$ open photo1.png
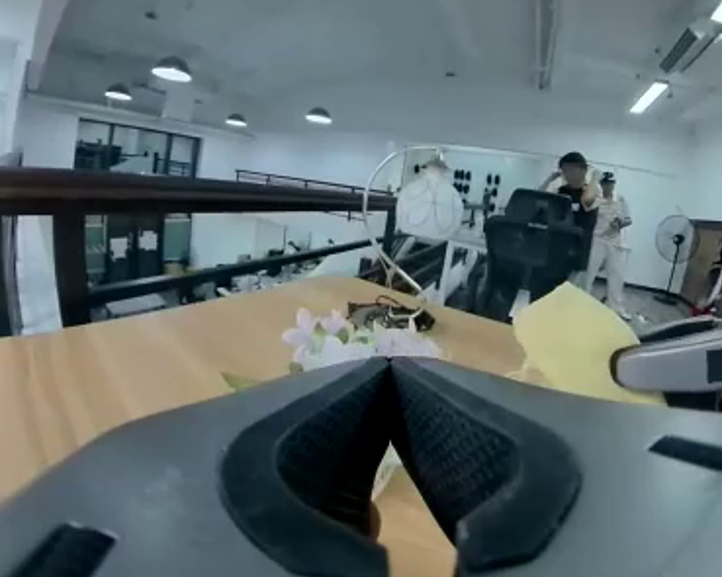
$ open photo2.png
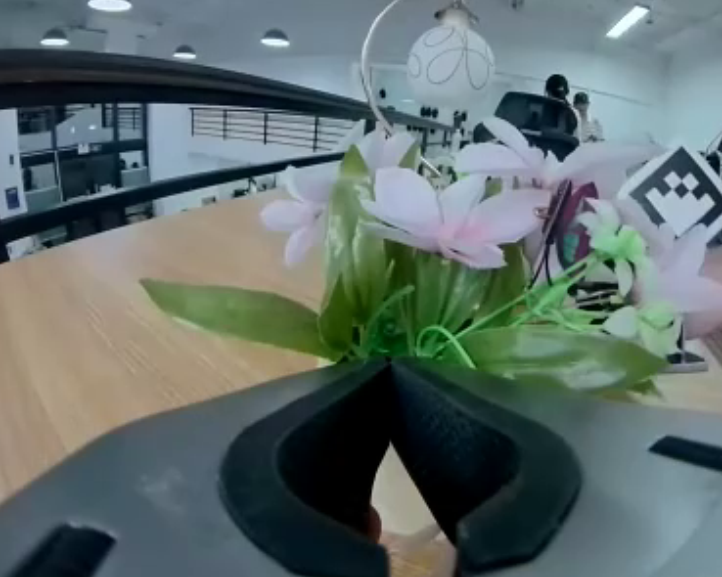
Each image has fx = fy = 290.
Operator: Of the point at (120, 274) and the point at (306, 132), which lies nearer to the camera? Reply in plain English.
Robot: Between the point at (120, 274) and the point at (306, 132), the one more in the foreground is the point at (120, 274).
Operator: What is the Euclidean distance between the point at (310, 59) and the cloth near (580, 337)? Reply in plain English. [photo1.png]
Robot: The 3D distance between the point at (310, 59) and the cloth near (580, 337) comes to 6.28 m.
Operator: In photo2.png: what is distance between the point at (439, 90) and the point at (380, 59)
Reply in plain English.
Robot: Measured in 3D, the distance from the point at (439, 90) to the point at (380, 59) is 5.58 m.
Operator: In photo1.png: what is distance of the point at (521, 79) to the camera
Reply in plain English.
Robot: The distance between the lens and the point at (521, 79) is 3.94 m.
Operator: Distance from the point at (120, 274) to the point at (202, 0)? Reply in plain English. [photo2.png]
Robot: The direct distance between the point at (202, 0) and the point at (120, 274) works out to 7.14 m.
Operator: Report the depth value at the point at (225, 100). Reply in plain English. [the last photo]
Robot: Seen from the camera, the point at (225, 100) lies at a depth of 0.53 m.
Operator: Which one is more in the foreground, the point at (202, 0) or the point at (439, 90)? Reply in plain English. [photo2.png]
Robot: The point at (202, 0) and the point at (439, 90) differ in depth, and the closer of them is the point at (439, 90).
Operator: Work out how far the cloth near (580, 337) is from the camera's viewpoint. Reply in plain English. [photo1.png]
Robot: Looking through the camera, the cloth near (580, 337) is about 0.17 m away.
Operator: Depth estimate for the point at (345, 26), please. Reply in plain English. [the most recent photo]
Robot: The camera sees the point at (345, 26) at a depth of 3.95 m.
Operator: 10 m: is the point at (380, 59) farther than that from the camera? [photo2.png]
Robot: no
